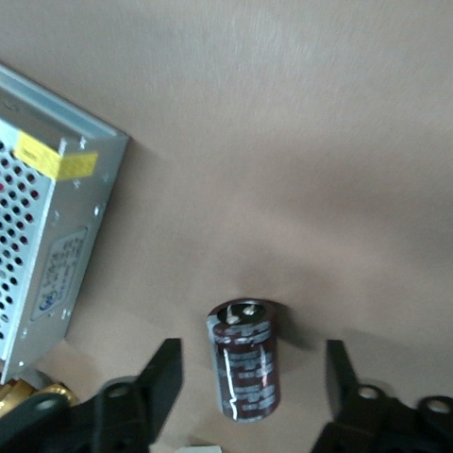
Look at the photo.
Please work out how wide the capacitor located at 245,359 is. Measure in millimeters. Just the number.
28
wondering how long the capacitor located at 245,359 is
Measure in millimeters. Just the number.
53
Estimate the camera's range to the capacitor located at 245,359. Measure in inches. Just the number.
5.8
